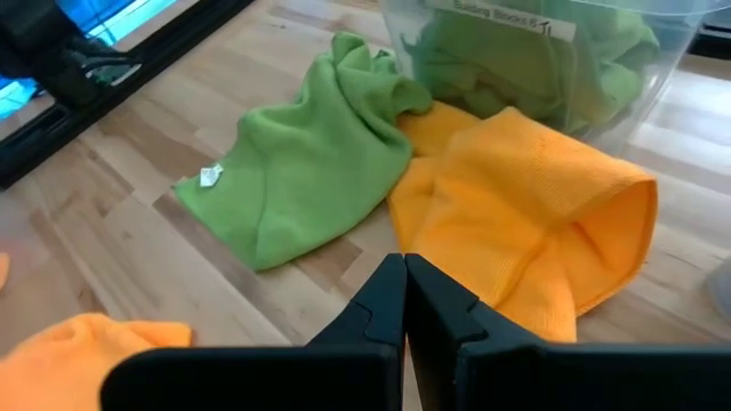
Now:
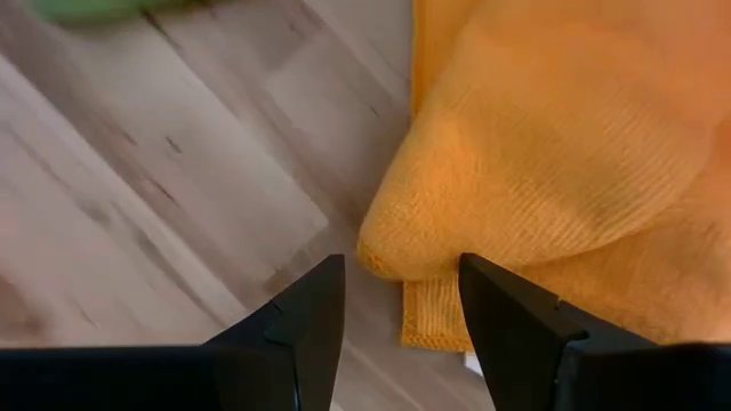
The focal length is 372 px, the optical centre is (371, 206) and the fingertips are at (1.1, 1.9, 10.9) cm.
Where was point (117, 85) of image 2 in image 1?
[279, 293]
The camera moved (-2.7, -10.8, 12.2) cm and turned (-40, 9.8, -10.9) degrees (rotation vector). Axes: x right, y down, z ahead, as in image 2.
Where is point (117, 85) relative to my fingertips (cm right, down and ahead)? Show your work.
Same point in image 1: (279, 293)
Lens distortion: small
Without the rotation = (279, 293) rotated by (40, -9.8, 10.9) degrees = (201, -16)
Shift in y = -16 − 85 = -101 px
Pixels from centre = -16 − 206 = -222 px
Depth = (focal length × move down − pixels from centre × move ahead) / shift = (372 × (-10.8) − (-222) × 12.2) / (-101) = (-4017.6 − (-2708.4)) / (-101) = -1309.2 / (-101) = 13.0 cm
Right of the camera = (x − centre x) × depth / focal length = (117 − 371) × 13.0 / 372 = -8.9 cm
Down from the camera = (y − centre y) × depth / focal length = (85 − 206) × 13.0 / 372 = -4.2 cm
From the fingertips = (right, down, depth) − fingertips = (-8.9, -4.2, 13.0) − (1.1, 1.9, 10.9) = (-10.0, -6.1, 2.1) cm
Is that point where the fingertips would close? no
